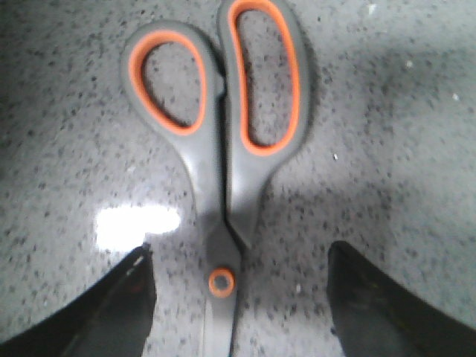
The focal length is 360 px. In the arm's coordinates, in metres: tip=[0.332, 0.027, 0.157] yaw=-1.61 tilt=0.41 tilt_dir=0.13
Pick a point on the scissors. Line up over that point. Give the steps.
Scissors: at (228, 189)
Where the gripper would land: (248, 248)
Offset right in the picture ≈ -0.007 m
Offset up in the picture ≈ 0.026 m
Picture right, in the arm's axes = (cos(yaw), sin(yaw)) = (cos(-1.61), sin(-1.61)) = (-0.039, -0.999)
Picture up, in the arm's axes = (-sin(yaw), cos(yaw)) = (0.999, -0.039)
Move = offset right * picture right + offset up * picture up = -0.007 * (-0.039, -0.999) + 0.026 * (0.999, -0.039) = (0.026, 0.006) m
Goal = tip + move = (0.332, 0.027) + (0.026, 0.006) = (0.358, 0.033) m
Length of the move = sqrt(0.026^2 + 0.006^2) = 0.027 m
Already lined up (within 0.02 m)? 0.027 >= 0.02, so no
